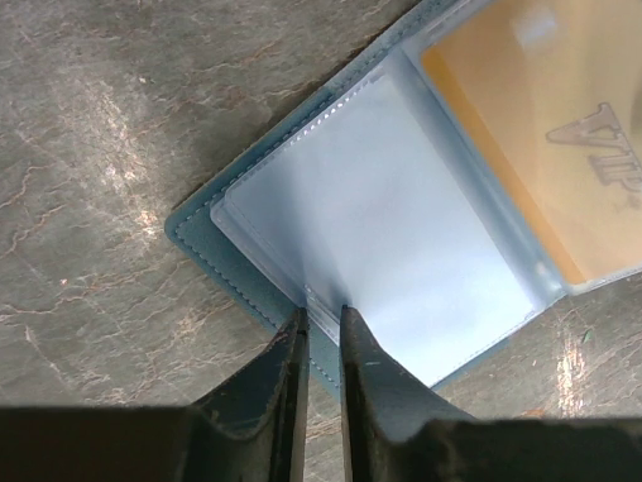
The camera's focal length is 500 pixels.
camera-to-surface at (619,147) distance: 14 cm.
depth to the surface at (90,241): 14 cm.
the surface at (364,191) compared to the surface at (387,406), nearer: The surface at (387,406).
